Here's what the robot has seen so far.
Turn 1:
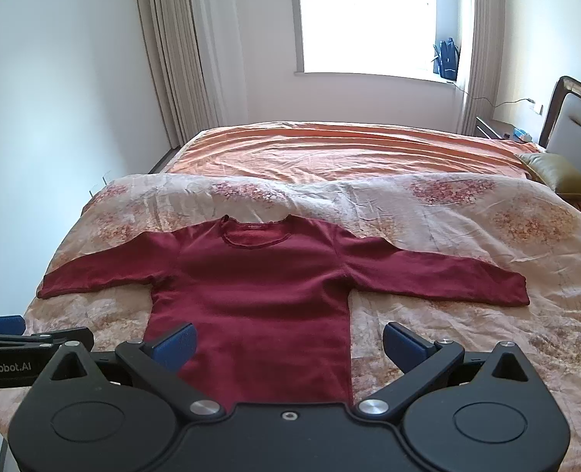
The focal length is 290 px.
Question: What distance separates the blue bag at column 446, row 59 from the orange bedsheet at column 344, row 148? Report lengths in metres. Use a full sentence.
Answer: The estimated distance from the orange bedsheet at column 344, row 148 to the blue bag at column 446, row 59 is 2.01 metres.

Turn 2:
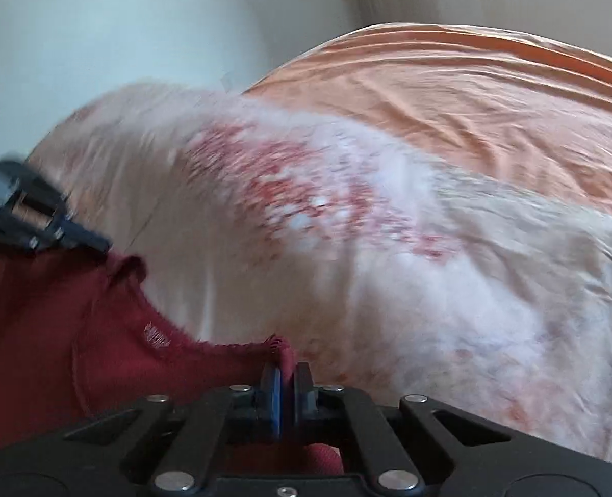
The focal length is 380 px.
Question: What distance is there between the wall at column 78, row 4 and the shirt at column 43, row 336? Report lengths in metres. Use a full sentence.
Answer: The direct distance between the wall at column 78, row 4 and the shirt at column 43, row 336 works out to 1.45 metres.

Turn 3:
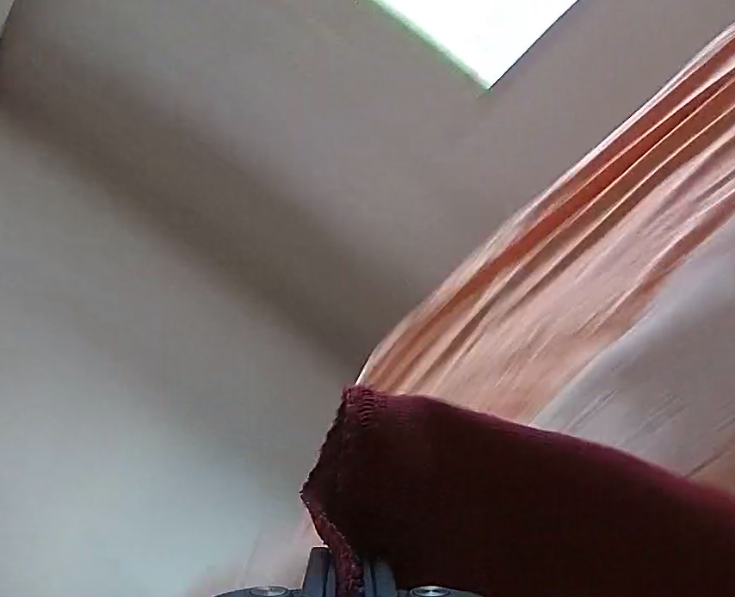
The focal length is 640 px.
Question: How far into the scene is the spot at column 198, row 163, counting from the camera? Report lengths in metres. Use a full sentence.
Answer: The distance from the camera to the spot at column 198, row 163 comes out to 2.51 metres.

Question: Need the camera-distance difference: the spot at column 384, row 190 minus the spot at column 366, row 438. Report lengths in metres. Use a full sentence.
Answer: The front-to-back separation from the spot at column 366, row 438 back to the spot at column 384, row 190 is 2.32 metres.

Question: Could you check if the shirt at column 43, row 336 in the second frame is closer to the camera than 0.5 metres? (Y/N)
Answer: Y

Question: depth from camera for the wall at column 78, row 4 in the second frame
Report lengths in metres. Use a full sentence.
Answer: The distance from the camera to the wall at column 78, row 4 in the second frame is 1.04 metres.

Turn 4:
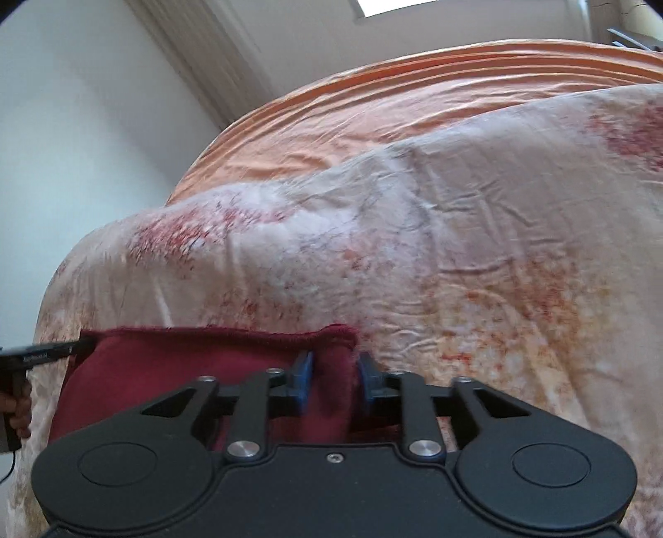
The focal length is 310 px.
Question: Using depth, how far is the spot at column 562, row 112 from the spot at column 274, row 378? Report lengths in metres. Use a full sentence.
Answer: In the real scene, the spot at column 562, row 112 and the spot at column 274, row 378 are separated by 0.30 metres, point to point.

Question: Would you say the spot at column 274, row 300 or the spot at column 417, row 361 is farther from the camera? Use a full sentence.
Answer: Depth comparison of the spot at column 274, row 300 and the spot at column 417, row 361: the farther is the spot at column 274, row 300.

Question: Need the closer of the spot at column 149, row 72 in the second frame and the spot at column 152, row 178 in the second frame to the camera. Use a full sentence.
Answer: Of the spot at column 149, row 72 in the second frame and the spot at column 152, row 178 in the second frame, nearest the camera position is the spot at column 152, row 178 in the second frame.

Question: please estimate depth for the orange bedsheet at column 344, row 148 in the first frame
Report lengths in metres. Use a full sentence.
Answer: The orange bedsheet at column 344, row 148 in the first frame sits 1.20 metres from the camera.

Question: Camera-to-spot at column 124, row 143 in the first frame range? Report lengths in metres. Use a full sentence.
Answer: The depth of the spot at column 124, row 143 in the first frame is 1.95 metres.

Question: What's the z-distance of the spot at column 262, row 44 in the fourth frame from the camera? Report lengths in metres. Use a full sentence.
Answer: Looking through the camera, the spot at column 262, row 44 in the fourth frame is about 1.57 metres away.

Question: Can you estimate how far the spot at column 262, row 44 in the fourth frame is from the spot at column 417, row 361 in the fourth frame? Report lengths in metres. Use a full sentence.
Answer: The distance separating the spot at column 417, row 361 in the fourth frame and the spot at column 262, row 44 in the fourth frame is roughly 2.25 metres.

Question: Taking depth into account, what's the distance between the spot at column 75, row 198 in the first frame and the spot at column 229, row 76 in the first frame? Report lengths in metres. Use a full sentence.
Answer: The spot at column 75, row 198 in the first frame and the spot at column 229, row 76 in the first frame sit about 1.62 metres from each other.

